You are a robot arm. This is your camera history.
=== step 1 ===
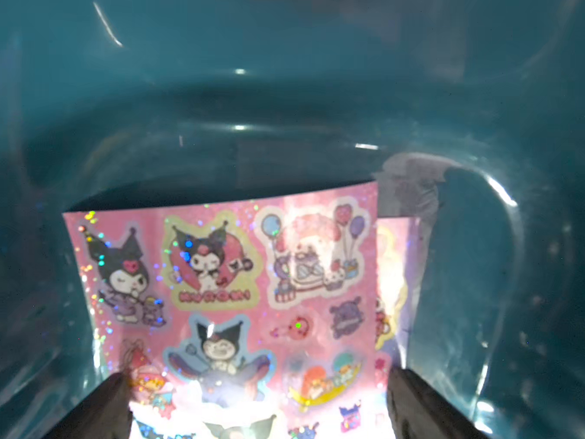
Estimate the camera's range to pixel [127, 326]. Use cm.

It's roughly 8 cm from the lens.

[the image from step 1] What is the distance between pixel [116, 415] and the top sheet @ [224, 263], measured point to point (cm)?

About 6 cm, straight-line.

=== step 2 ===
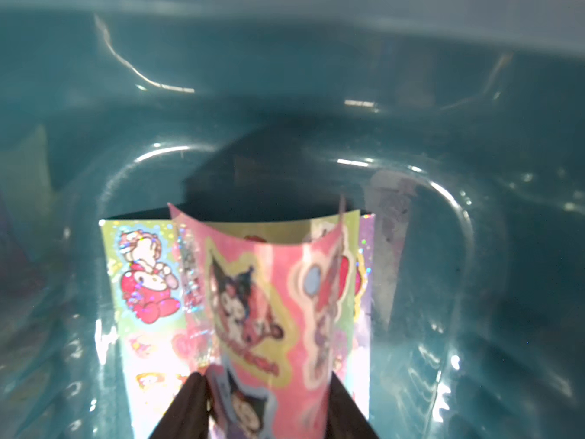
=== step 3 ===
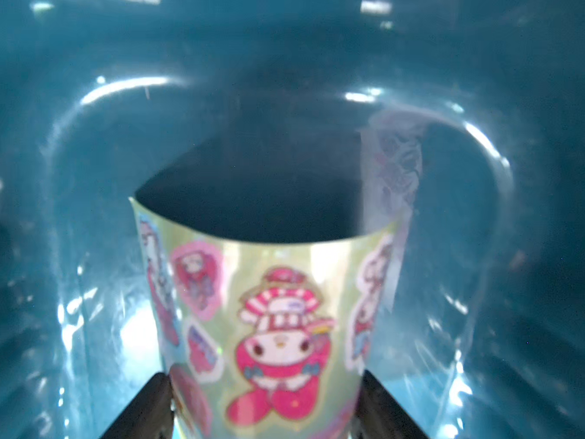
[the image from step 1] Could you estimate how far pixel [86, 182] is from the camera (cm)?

7 cm, roughly.

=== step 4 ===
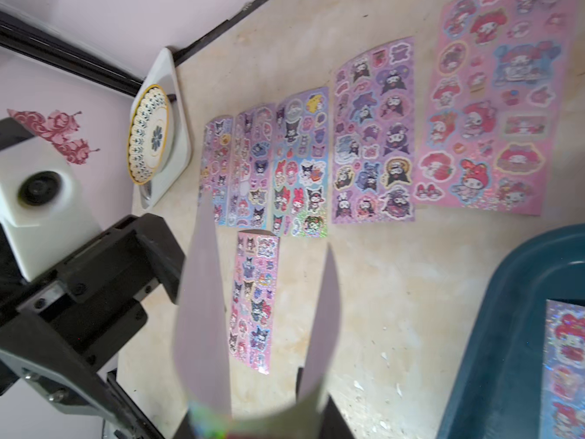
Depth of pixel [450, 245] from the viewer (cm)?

About 26 cm.

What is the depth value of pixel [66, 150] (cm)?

Around 65 cm.

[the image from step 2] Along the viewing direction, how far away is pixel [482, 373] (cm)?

The camera is 11 cm from pixel [482, 373].

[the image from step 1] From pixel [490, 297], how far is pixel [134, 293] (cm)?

roughly 11 cm

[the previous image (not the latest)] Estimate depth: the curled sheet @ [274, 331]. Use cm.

Approximately 6 cm.

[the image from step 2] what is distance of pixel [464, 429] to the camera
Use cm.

Its depth is about 11 cm.

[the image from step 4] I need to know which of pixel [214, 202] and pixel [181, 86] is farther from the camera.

That's pixel [181, 86].

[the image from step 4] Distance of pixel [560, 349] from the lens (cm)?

21 cm, roughly.

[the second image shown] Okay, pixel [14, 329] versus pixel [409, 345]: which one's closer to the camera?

I'd say pixel [14, 329].

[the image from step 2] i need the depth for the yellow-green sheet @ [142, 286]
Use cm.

Close to 9 cm.

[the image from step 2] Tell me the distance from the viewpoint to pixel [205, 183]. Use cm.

Its depth is about 9 cm.

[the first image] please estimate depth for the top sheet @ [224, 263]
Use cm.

That's 8 cm.

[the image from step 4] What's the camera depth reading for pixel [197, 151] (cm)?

That's 53 cm.

